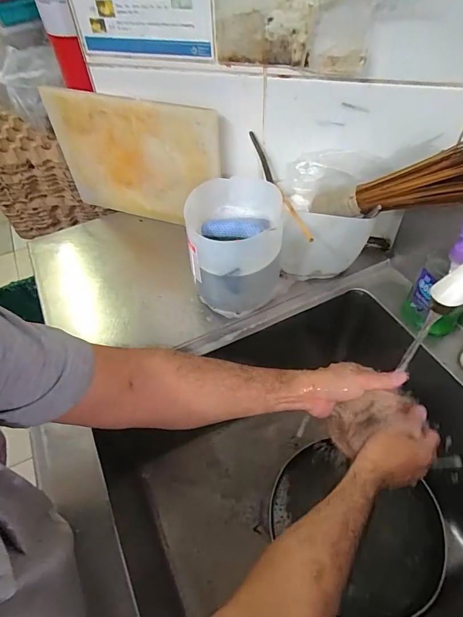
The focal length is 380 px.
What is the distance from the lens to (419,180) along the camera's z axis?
526 millimetres

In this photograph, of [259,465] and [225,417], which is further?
[259,465]

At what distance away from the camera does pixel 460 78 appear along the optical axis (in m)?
0.512

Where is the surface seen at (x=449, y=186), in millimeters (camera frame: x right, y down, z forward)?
(294, -165, 509)

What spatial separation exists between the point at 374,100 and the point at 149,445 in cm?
75.7

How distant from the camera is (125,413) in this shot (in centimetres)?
38.1

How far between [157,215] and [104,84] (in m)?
0.265

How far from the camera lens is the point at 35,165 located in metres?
0.875

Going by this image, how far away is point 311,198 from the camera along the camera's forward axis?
2.242ft

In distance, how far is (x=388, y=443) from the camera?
1.448 ft

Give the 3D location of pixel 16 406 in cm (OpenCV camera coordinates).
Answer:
(-17.3, 7.8, 30.1)

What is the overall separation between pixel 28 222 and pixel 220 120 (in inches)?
25.38

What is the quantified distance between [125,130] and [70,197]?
33.3cm

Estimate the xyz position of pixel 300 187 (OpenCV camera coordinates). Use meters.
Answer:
(0.123, -0.214, 0.669)

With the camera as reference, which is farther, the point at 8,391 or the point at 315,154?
the point at 315,154

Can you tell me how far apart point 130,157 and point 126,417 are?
539mm

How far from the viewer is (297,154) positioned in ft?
2.176

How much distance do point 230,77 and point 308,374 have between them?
47.0 centimetres

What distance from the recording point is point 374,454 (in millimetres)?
437

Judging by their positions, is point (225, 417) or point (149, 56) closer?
point (225, 417)

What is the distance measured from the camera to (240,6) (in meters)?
0.528

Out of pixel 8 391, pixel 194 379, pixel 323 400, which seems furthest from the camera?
pixel 323 400

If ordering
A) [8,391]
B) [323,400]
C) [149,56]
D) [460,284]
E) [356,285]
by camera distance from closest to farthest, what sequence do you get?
[8,391]
[460,284]
[323,400]
[149,56]
[356,285]
